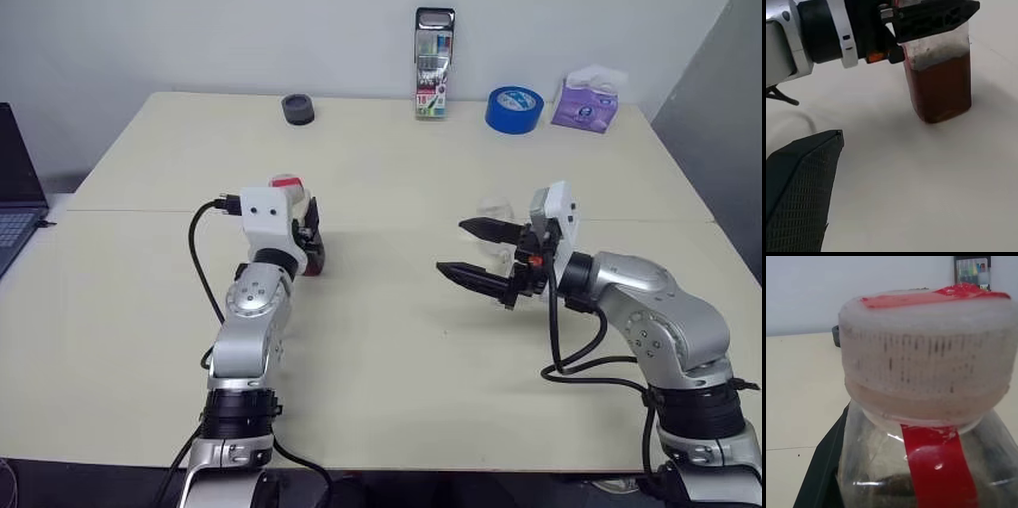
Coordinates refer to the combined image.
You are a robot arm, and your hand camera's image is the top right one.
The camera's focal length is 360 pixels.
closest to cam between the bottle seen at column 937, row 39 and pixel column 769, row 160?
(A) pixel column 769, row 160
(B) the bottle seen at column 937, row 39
A

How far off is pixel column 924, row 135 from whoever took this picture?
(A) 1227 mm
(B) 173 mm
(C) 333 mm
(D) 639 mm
C

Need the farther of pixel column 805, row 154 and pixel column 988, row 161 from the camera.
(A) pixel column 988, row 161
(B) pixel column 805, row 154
A

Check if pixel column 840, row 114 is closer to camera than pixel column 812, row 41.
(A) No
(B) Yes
A

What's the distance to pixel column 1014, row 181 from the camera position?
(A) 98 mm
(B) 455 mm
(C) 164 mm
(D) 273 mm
D

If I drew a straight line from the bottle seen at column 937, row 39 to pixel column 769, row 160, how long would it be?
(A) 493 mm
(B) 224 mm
B

